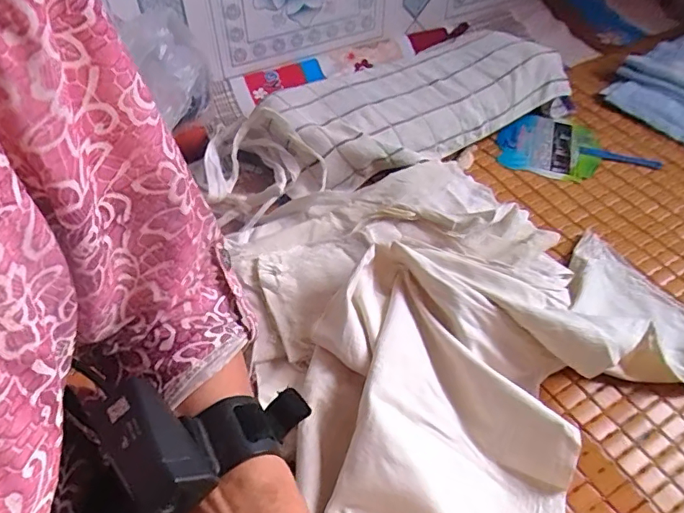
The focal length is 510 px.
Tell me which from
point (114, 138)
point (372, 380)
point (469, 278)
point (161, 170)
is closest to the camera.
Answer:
point (114, 138)

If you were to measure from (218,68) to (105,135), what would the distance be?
2.511ft

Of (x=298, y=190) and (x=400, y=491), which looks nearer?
(x=400, y=491)

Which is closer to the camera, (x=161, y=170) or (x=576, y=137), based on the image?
(x=161, y=170)

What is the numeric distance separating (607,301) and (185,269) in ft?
1.785

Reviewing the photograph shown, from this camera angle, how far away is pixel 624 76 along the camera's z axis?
98.5 cm

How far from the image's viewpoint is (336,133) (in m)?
0.734

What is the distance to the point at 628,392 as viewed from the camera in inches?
22.64

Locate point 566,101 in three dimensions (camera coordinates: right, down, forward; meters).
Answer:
(0.398, -0.274, 0.919)

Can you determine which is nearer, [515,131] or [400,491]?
[400,491]

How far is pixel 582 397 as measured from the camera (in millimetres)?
571

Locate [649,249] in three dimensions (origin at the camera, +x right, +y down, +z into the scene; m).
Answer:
(0.426, -0.010, 0.724)

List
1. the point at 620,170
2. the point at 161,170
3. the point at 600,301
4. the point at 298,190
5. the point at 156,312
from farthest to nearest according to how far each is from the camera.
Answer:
the point at 620,170, the point at 298,190, the point at 600,301, the point at 156,312, the point at 161,170

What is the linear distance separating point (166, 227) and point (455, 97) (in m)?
0.664

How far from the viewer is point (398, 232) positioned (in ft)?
2.029

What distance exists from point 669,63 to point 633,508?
0.795 metres

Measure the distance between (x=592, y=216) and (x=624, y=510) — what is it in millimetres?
419

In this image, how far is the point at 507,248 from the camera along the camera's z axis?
609 mm

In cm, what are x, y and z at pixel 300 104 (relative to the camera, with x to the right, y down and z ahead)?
(-6.3, -23.3, 77.8)

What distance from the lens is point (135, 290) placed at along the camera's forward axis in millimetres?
275

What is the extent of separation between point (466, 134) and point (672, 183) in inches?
13.01

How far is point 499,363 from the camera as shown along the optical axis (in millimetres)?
549

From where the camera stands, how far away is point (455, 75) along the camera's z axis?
837 mm
